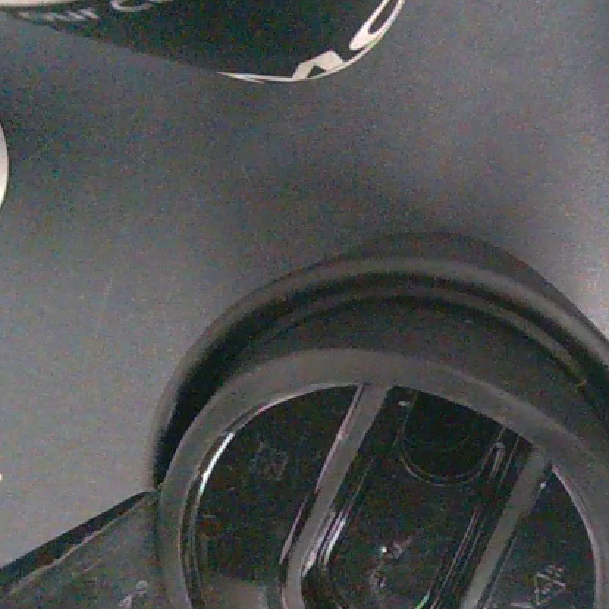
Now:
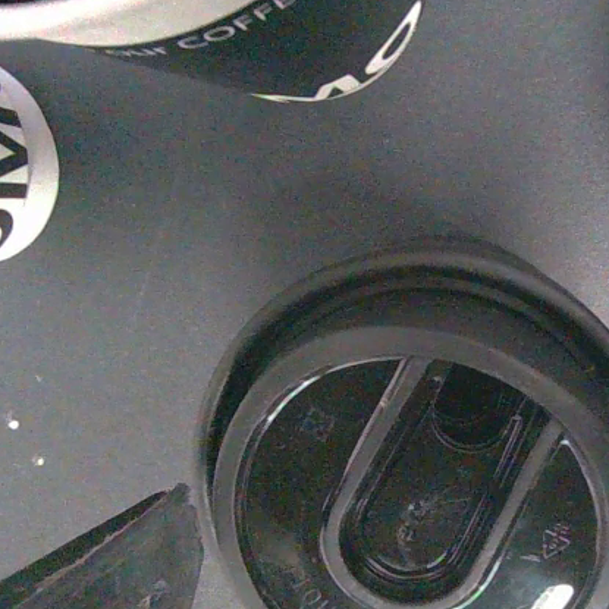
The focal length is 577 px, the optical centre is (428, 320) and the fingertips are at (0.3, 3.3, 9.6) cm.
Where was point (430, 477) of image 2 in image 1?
[402, 515]
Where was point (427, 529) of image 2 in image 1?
[403, 573]
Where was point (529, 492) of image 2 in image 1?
[515, 531]
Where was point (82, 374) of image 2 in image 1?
[42, 383]
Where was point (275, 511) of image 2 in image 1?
[227, 557]
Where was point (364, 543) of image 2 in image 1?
[332, 590]
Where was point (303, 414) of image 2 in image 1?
[251, 451]
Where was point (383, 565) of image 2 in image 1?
out of view
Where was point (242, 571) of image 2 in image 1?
out of view
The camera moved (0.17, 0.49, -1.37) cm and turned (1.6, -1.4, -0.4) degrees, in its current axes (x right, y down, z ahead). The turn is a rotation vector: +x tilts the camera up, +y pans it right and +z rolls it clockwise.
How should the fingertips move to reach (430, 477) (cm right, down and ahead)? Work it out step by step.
In image 1: (402, 515)
Lens distortion: small
With the camera's turn undone = (402, 515) rotated by (-1.6, 1.4, 0.4) degrees = (414, 533)
Parallax in y = 533 - 477 = 56 px
Pixels from centre = 533 - 320 = 213 px
Depth = (focal length × move down - pixels from centre × move ahead) / parallax = (577 × 0.49 - 213 × (-1.37)) / 56 = (282.73 - (-291.81)) / 56 = 574.54 / 56 = 10.3 cm
Right of the camera = (x - centre x) × depth / focal length = (430 - 428) × 10.3 / 577 = 0.0 cm
Down from the camera = (y - centre y) × depth / focal length = (477 - 320) × 10.3 / 577 = 2.8 cm
From the fingertips = (right, down, depth) - fingertips = (0.0, 2.8, 10.3) - (0.3, 3.3, 9.6) = (-0.3, -0.5, 0.7) cm
Would closing now pinch that exact spot? maybe
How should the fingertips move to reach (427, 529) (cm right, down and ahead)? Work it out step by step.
In image 1: (403, 573)
Lens distortion: small
With the camera's turn undone = (403, 573) rotated by (-1.6, 1.4, 0.4) degrees = (415, 592)
Parallax in y = 592 - 529 = 63 px
Pixels from centre = 592 - 320 = 272 px
Depth = (focal length × move down - pixels from centre × move ahead) / parallax = (577 × 0.49 - 272 × (-1.37)) / 63 = (282.73 - (-372.64)) / 63 = 655.37 / 63 = 10.4 cm
Right of the camera = (x - centre x) × depth / focal length = (427 - 428) × 10.4 / 577 = 0.0 cm
Down from the camera = (y - centre y) × depth / focal length = (529 - 320) × 10.4 / 577 = 3.8 cm
From the fingertips = (right, down, depth) - fingertips = (0.0, 3.8, 10.4) - (0.3, 3.3, 9.6) = (-0.3, 0.5, 0.8) cm
Would closing now pinch that exact spot? maybe
